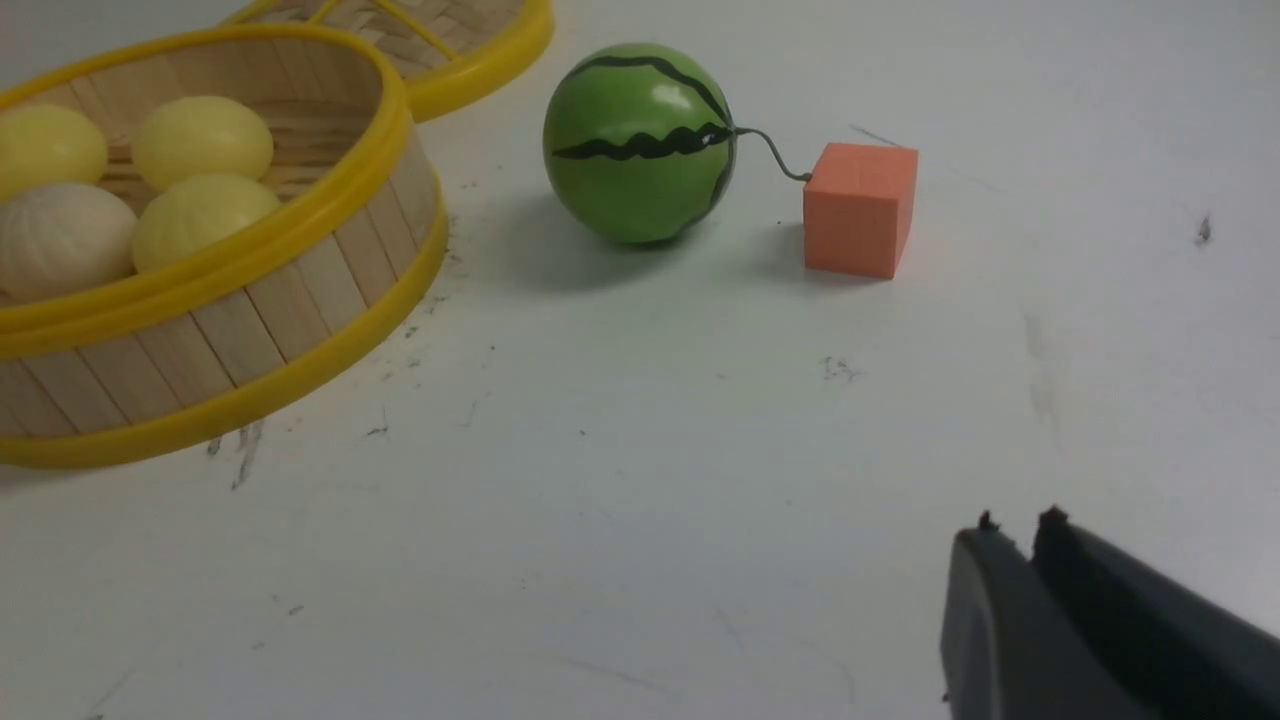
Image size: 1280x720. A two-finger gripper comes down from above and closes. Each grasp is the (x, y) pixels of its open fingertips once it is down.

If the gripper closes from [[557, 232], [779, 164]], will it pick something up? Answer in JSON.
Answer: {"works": false, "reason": "misses"}

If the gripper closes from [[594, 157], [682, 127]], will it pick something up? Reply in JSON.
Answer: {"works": false, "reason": "too_narrow"}

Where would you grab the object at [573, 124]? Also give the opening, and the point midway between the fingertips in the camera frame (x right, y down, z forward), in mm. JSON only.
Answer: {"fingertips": [[534, 172], [741, 114]], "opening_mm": 83, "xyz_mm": [-7, -89, 346]}

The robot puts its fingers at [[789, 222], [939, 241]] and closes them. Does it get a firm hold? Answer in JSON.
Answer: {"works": true}

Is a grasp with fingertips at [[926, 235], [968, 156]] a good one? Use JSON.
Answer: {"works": false, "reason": "finger_hits_object"}

